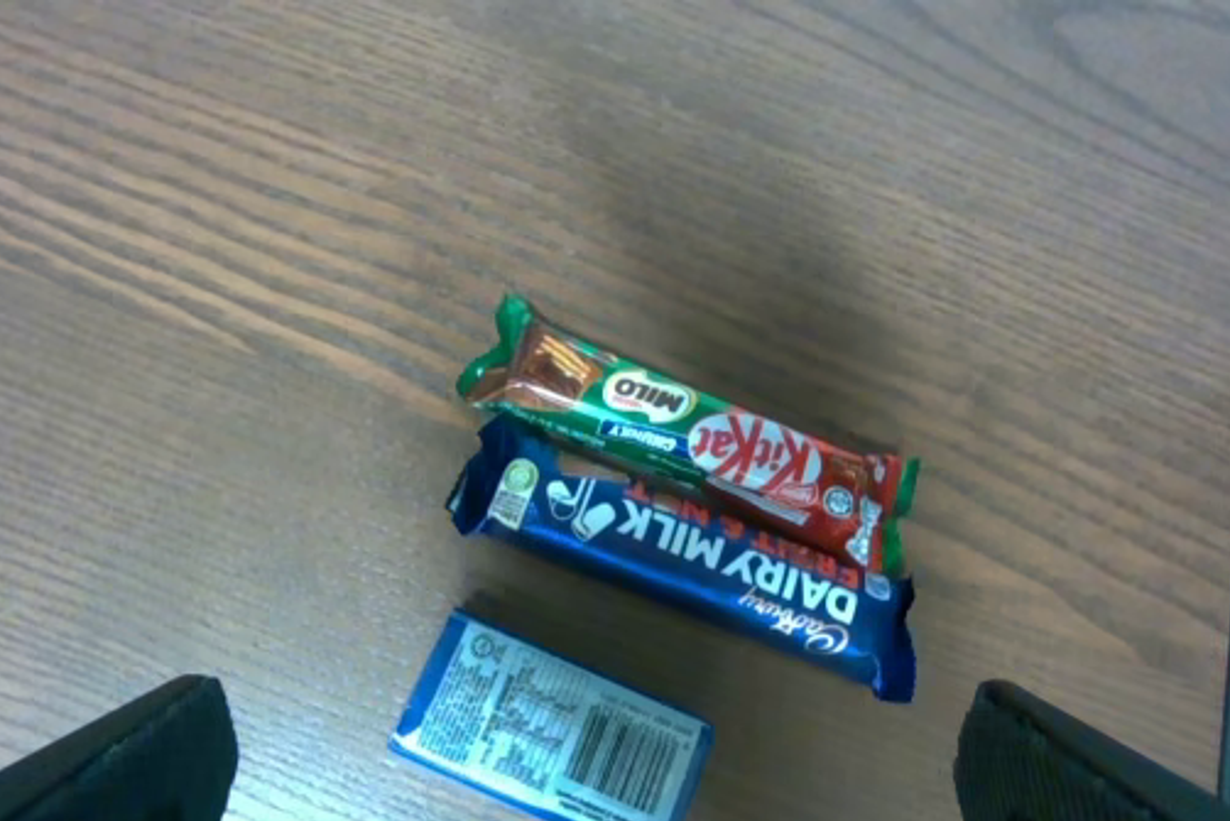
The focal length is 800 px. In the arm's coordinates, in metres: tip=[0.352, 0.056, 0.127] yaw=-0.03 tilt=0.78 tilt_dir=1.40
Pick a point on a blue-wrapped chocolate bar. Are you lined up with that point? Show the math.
Blue-wrapped chocolate bar: at (537, 498)
Where the gripper would land if lowered straight down: (522, 710)
Error right in the picture ≈ 0.002 m
Error up in the picture ≈ 0.057 m
Picture right, in the arm's axes = (cos(yaw), sin(yaw)) = (cos(-0.03), sin(-0.03)) = (1.000, -0.030)
Picture up, in the arm's axes = (-sin(yaw), cos(yaw)) = (0.030, 1.000)
Move = error right × picture right + error up × picture up = 0.002 × (1.000, -0.030) + 0.057 × (0.030, 1.000) = (0.004, 0.057) m
New position = tip + move = (0.352, 0.056) + (0.004, 0.057) = (0.356, 0.113) m
Length of the move = √(0.004² + 0.057²) = 0.057 m
Lined up (within 0.02 m)? 0.057 ≥ 0.02, so no
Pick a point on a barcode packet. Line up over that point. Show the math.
Barcode packet: at (530, 726)
Where the gripper would land if lowered straight down: (522, 710)
Error right in the picture ≈ 0.002 m
Error up in the picture ≈ -0.004 m
Picture right, in the arm's axes = (cos(yaw), sin(yaw)) = (cos(-0.03), sin(-0.03)) = (1.000, -0.030)
Picture up, in the arm's axes = (-sin(yaw), cos(yaw)) = (0.030, 1.000)
Move = error right × picture right + error up × picture up = 0.002 × (1.000, -0.030) + (-0.004) × (0.030, 1.000) = (0.002, -0.004) m
New position = tip + move = (0.352, 0.056) + (0.002, -0.004) = (0.354, 0.052) m
Length of the move = √(0.002² + (-0.004)²) = 0.004 m
Lined up already (within 0.02 m)? 0.004 < 0.02, so yes
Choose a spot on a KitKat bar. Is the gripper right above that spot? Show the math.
KitKat bar: at (824, 491)
Where the gripper would land if lowered straight down: (522, 710)
Error right in the picture ≈ 0.085 m
Error up in the picture ≈ 0.062 m
Picture right, in the arm's axes = (cos(yaw), sin(yaw)) = (cos(-0.03), sin(-0.03)) = (1.000, -0.030)
Picture up, in the arm's axes = (-sin(yaw), cos(yaw)) = (0.030, 1.000)
Move = error right × picture right + error up × picture up = 0.085 × (1.000, -0.030) + 0.062 × (0.030, 1.000) = (0.087, 0.059) m
New position = tip + move = (0.352, 0.056) + (0.087, 0.059) = (0.439, 0.115) m
Length of the move = √(0.087² + 0.059²) = 0.105 m
Lined up (within 0.02 m)? 0.105 ≥ 0.02, so no
